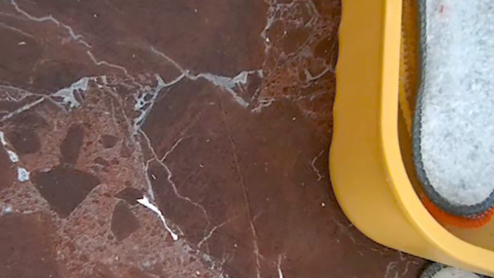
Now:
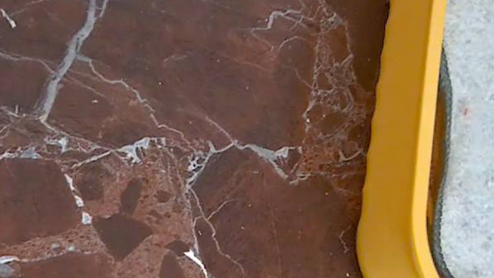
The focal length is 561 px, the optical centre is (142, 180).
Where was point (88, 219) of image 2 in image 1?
[25, 175]
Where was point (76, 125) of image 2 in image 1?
[3, 72]
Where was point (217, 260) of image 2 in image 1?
[175, 204]
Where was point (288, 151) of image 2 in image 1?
[247, 77]
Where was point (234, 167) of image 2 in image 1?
[188, 100]
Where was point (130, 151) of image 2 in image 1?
[67, 95]
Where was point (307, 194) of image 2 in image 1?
[272, 121]
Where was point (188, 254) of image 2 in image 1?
[142, 201]
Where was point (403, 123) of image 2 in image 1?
[368, 27]
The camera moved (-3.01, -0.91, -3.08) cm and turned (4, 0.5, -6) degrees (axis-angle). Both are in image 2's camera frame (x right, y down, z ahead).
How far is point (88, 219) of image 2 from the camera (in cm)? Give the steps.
Match in image 1: (25, 175)
Lens distortion: small
With the camera's turn undone = (25, 175) rotated by (-4, -0.5, 6) degrees = (19, 202)
Shift in x = 19 - 88 = -69 px
Pixels from centre = 19 - 142 = -123 px
Depth = (focal length · move right - pixels from centre · move ahead) / shift = (561 · (-3.01) - (-123) · (-3.08)) / (-69) = (-1688.61 - 378.84) / (-69) = -2067.45 / (-69) = 30.0 cm
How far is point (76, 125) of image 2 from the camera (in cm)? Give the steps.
Match in image 1: (3, 72)
Lens distortion: small, but non-square pixels can throw off triangulation
Depth by eye ≈ 30.8 cm
